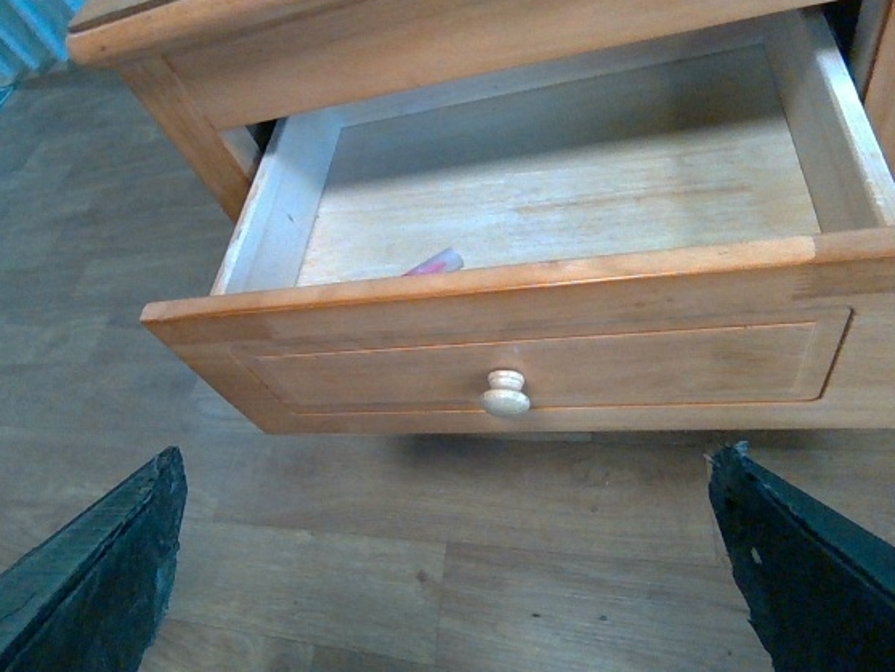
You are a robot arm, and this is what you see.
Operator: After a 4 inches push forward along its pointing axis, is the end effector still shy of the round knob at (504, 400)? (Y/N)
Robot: Y
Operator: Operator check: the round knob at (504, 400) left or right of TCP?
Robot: right
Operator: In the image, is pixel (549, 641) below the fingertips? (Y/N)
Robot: Y
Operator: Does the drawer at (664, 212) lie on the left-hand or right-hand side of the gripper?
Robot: right
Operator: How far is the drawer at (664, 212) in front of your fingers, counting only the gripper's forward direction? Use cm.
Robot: 30.0 centimeters
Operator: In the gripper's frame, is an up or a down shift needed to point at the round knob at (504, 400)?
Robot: down
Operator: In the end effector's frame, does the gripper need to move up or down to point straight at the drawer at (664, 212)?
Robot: down
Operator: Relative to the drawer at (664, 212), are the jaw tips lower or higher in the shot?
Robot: lower
